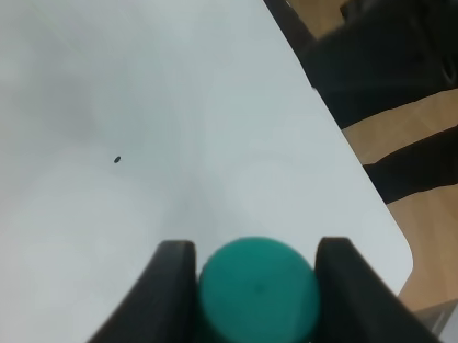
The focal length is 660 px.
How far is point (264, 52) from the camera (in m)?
0.669
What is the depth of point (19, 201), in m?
0.390
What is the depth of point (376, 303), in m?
0.089
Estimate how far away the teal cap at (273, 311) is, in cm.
10.3
